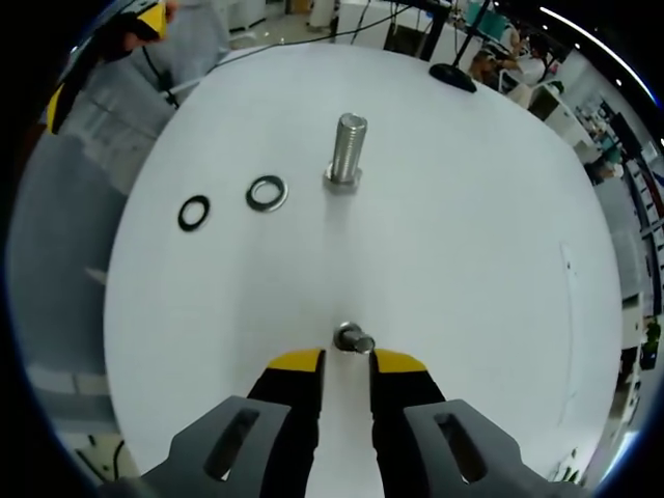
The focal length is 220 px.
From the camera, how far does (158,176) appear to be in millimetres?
167

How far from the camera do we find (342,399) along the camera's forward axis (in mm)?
129

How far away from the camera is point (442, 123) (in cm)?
23.2

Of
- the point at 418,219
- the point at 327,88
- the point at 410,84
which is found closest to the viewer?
the point at 418,219

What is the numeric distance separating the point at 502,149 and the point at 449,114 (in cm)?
9.9

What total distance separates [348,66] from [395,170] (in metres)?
0.238

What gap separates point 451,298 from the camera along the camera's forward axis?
0.159 metres

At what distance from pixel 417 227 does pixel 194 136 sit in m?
0.260

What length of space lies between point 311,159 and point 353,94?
13.3cm

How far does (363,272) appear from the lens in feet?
0.520

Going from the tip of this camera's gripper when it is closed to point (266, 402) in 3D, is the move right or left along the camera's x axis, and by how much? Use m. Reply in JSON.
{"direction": "left", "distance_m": 0.029}

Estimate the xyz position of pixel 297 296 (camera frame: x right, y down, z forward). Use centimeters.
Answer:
(-2.9, 2.9, 14.8)

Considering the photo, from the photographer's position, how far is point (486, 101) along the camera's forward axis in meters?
0.298

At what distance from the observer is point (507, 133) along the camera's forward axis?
26.5 centimetres

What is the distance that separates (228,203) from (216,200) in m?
0.014

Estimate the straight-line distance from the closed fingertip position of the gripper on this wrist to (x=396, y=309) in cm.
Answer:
5.1

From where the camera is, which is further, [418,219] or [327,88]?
[327,88]

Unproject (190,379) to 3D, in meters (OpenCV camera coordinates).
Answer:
(-0.113, 0.095, 0.118)

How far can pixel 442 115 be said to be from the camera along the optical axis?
0.787ft

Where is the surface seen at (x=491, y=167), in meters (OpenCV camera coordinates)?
(0.195, -0.111, 0.218)

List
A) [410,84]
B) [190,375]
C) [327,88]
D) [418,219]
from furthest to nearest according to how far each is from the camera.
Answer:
[410,84] → [327,88] → [418,219] → [190,375]

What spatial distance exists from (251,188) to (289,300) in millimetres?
99

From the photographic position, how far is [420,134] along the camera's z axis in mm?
216

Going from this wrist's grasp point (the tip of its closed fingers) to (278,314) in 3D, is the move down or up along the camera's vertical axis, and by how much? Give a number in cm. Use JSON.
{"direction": "up", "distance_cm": 2.0}

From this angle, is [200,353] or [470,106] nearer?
[200,353]

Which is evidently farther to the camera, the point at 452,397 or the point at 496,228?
the point at 496,228

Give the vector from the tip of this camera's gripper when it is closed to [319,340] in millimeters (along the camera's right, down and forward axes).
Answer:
(-18, -3, 15)
